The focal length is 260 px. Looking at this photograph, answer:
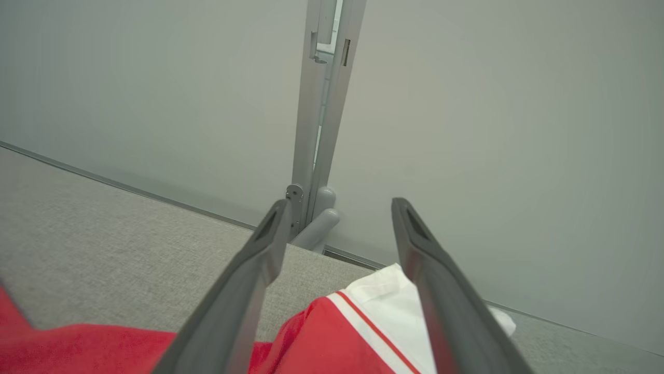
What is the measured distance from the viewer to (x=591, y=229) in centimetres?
42.4

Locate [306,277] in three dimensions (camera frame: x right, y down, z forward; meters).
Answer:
(-0.022, 0.082, 0.232)

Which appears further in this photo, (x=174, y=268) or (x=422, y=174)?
(x=422, y=174)

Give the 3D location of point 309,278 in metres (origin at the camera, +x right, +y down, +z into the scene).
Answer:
(-0.020, 0.083, 0.231)

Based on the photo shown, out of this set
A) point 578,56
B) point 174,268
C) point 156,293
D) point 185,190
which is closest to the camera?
point 156,293

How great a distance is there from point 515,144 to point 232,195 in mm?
539

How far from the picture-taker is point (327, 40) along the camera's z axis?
37.0cm

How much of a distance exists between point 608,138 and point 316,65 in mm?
438

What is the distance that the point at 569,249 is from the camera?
1.480ft

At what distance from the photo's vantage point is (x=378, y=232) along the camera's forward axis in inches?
21.48

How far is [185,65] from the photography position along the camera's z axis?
43.2 cm

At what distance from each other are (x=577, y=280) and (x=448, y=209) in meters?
0.296

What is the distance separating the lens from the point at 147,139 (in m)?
0.539

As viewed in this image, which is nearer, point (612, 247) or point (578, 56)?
point (578, 56)

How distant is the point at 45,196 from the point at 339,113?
37.5cm

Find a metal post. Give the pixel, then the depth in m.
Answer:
(309, 111), 0.433 m

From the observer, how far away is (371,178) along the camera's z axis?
1.572 feet

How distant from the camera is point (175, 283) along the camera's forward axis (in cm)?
19.4
